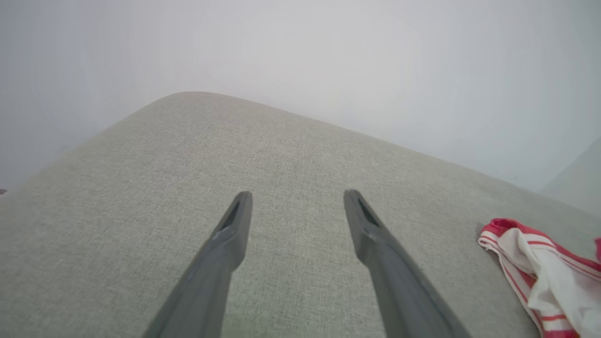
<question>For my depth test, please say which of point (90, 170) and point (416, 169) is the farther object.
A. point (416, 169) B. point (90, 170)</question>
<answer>A</answer>
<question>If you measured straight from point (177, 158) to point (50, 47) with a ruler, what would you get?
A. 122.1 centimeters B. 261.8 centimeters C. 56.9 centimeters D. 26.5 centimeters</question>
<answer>C</answer>
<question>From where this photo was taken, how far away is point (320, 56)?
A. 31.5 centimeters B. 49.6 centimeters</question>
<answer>B</answer>
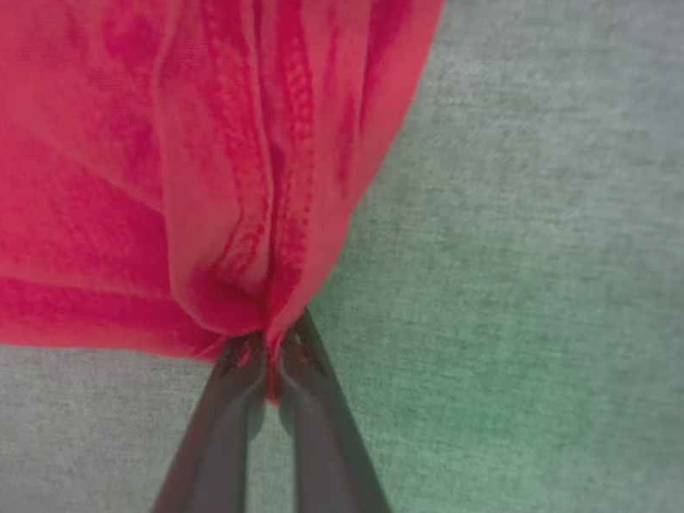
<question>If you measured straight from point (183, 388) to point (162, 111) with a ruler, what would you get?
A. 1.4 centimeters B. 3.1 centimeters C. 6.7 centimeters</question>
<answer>C</answer>
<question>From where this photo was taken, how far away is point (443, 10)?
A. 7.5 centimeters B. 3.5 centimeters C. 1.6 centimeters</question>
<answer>A</answer>
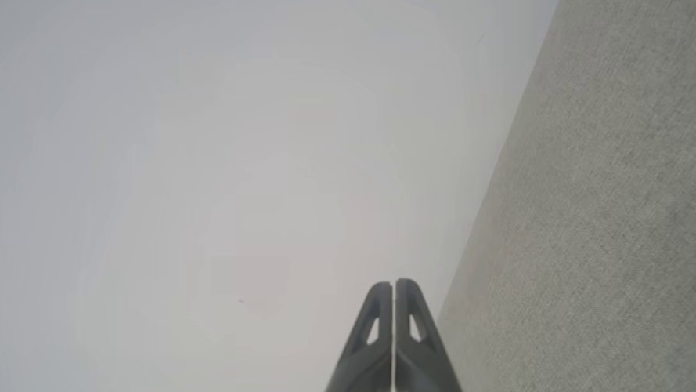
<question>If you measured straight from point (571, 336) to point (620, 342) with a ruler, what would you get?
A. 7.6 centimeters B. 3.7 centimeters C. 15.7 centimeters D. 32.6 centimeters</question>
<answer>B</answer>
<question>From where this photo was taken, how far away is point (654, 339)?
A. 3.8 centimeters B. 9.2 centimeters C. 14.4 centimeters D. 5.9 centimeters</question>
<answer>C</answer>
